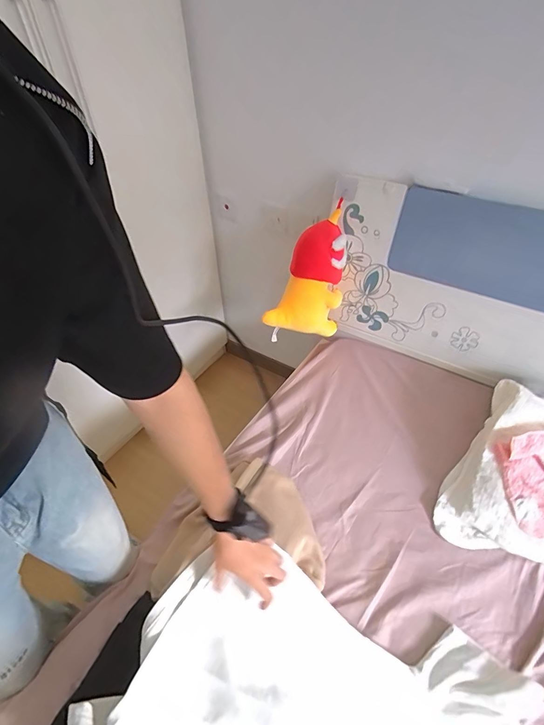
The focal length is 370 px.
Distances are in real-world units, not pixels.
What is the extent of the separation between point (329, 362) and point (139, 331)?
817mm

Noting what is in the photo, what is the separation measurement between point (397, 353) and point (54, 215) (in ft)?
3.41

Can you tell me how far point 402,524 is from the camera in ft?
2.62

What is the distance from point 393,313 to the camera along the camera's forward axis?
1.07m

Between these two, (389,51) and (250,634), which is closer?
(389,51)

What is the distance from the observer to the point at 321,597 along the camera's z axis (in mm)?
643

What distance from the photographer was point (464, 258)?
109.5 cm

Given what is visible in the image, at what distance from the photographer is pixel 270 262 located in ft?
4.45

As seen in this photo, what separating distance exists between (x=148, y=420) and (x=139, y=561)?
48.7 centimetres

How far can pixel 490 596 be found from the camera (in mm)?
699

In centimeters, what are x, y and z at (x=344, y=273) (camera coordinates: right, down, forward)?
(21.4, -26.1, 108.8)

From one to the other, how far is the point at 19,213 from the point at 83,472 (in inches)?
19.16

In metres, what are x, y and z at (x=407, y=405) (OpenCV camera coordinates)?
(0.406, 0.129, 1.110)

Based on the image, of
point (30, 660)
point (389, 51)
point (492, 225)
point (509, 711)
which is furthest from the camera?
point (492, 225)

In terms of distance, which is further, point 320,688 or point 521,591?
point 521,591

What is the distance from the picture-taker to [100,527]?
637 mm

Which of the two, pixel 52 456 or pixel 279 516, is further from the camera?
pixel 279 516

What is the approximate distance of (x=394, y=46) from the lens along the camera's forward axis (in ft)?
1.45

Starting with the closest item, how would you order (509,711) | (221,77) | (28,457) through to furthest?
(28,457)
(509,711)
(221,77)

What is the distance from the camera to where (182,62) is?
1.09 metres

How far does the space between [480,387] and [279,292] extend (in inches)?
29.51

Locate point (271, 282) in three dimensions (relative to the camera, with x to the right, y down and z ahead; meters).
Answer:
(-0.001, -0.303, 1.402)

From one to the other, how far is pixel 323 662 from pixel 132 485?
3.015 feet
